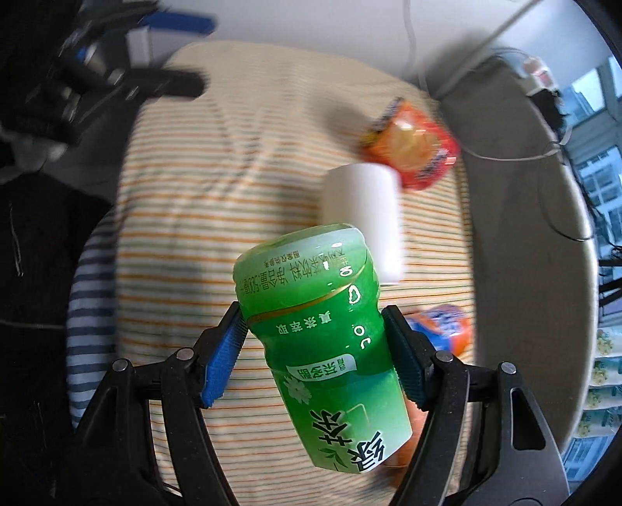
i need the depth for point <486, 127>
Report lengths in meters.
0.302m
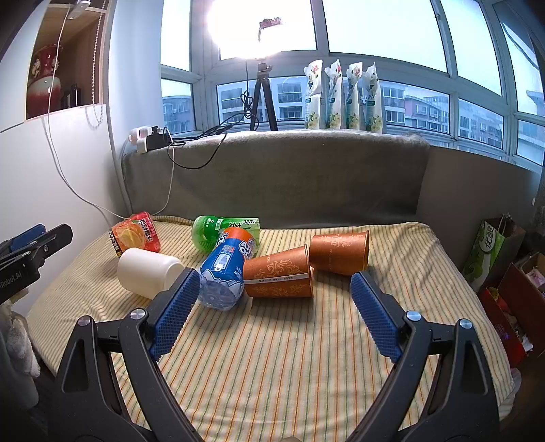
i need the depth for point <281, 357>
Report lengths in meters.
0.188m
